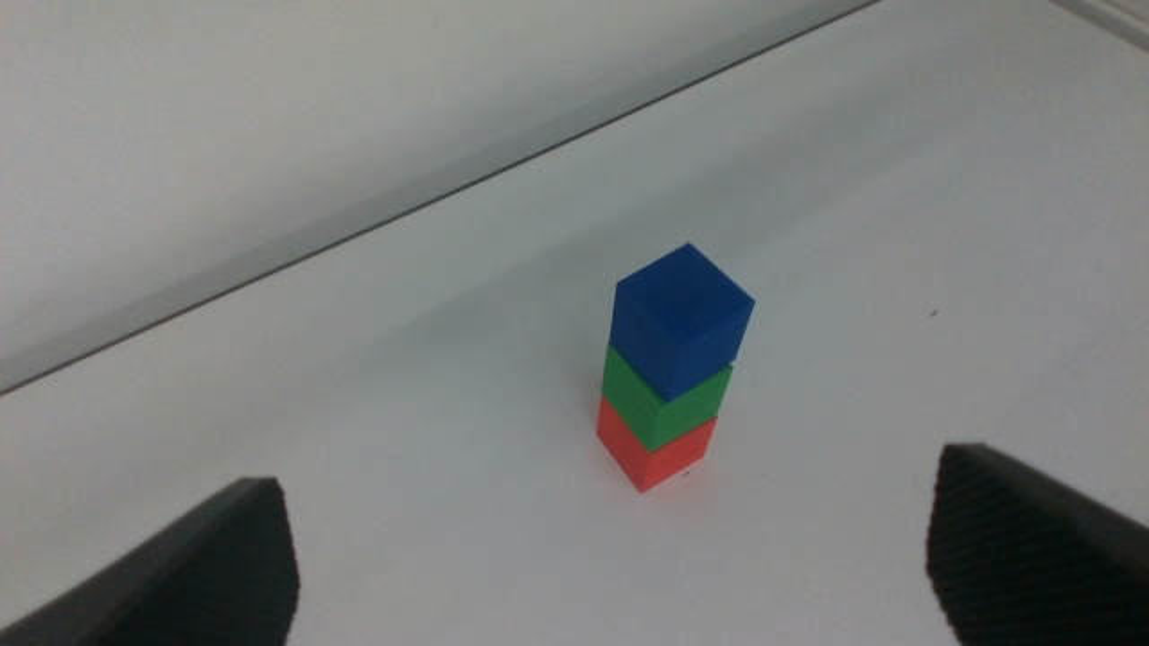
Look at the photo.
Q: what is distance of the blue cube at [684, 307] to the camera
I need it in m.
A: 0.390 meters.
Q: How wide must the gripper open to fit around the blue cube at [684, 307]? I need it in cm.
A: 6.6 centimeters.
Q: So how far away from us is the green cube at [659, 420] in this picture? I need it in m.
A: 0.428 meters.
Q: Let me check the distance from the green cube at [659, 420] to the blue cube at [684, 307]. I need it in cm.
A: 7.1 centimeters.
